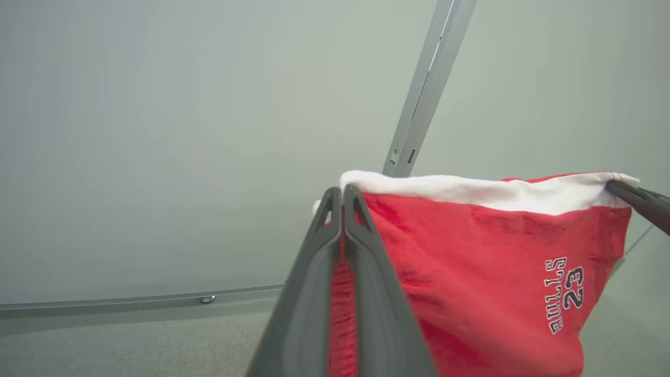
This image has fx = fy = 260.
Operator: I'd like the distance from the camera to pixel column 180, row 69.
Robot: 0.389 meters
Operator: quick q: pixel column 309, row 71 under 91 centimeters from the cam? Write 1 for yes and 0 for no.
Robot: 1
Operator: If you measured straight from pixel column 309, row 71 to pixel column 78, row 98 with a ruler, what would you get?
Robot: 0.361 meters
